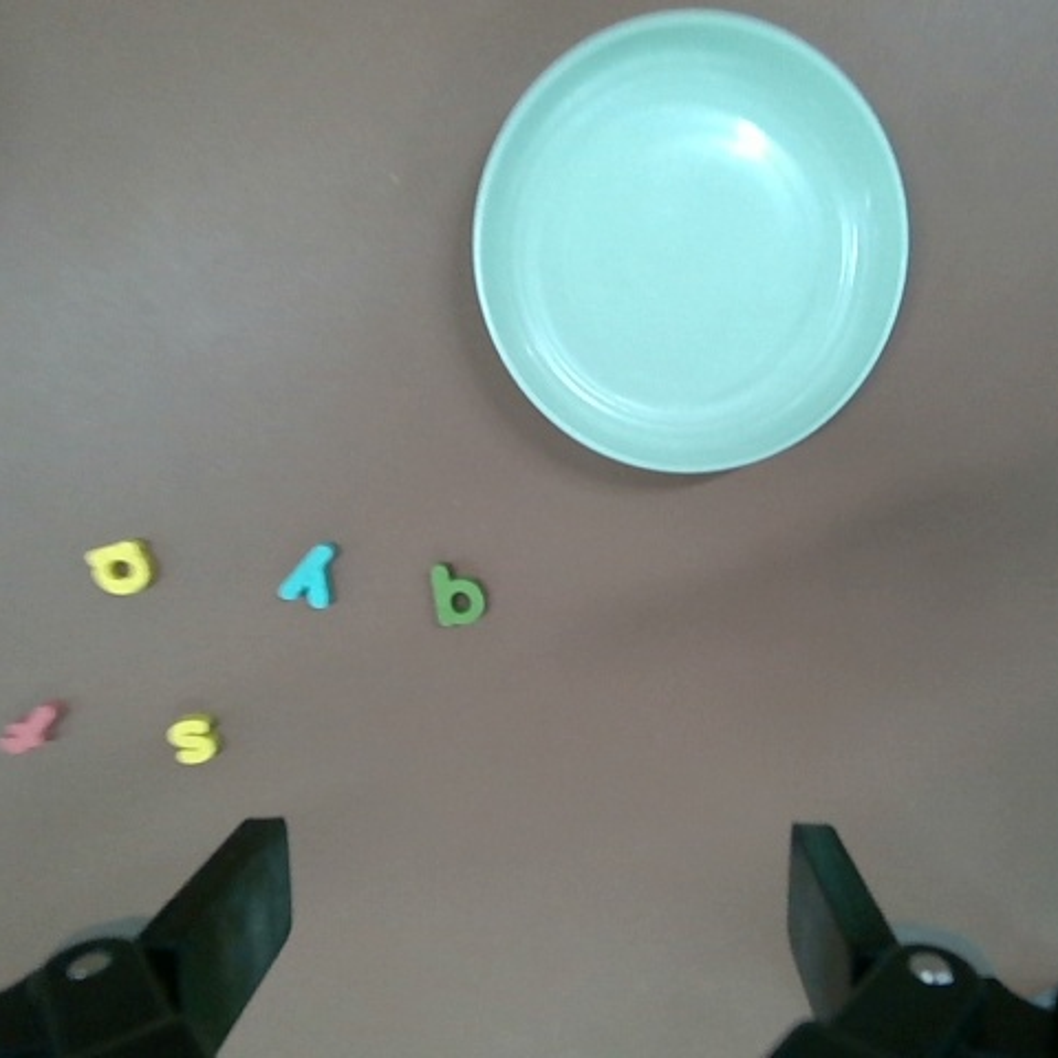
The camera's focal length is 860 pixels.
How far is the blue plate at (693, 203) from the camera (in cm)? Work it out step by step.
Real span ≈ 19.7 cm
Opposite edges: (474, 241), (907, 241)
Apparent span = 907 - 474 = 433 px
Distance = focal length × real span / apparent span = 860 × 19.7 / 433 = 39.1 cm
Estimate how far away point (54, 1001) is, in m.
0.098
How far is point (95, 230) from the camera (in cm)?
38.8
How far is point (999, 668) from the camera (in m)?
0.469
